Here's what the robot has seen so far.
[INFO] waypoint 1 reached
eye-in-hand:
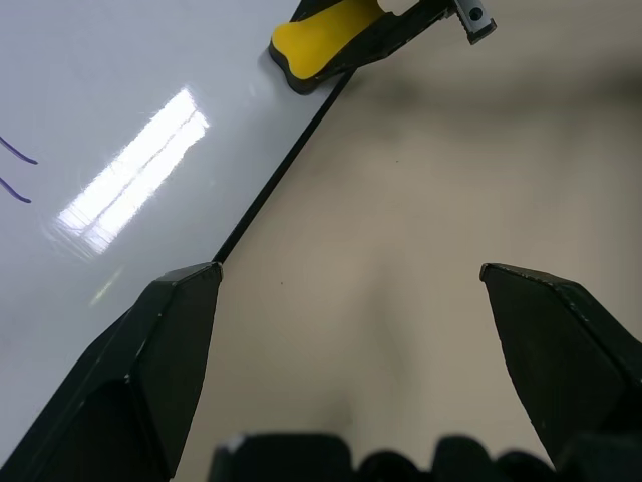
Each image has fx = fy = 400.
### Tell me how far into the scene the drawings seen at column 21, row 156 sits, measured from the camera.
14.3 cm, roughly.

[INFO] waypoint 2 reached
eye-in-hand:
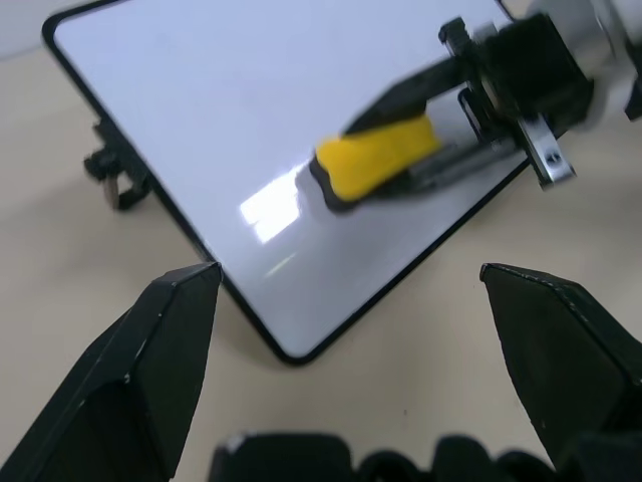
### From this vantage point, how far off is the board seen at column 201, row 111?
Looks like 18.7 cm.

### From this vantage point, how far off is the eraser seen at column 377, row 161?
It's 18.3 cm away.

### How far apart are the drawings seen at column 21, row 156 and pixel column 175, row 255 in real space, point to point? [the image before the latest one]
Roughly 6.5 cm in a straight line.

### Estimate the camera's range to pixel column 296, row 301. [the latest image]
Somewhere near 18.5 cm.

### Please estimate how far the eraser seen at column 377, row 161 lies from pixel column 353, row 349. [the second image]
8.9 cm

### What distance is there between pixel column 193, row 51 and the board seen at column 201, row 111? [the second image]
The distance is about 3.2 cm.

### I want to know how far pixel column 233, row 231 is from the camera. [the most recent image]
18.1 cm, roughly.

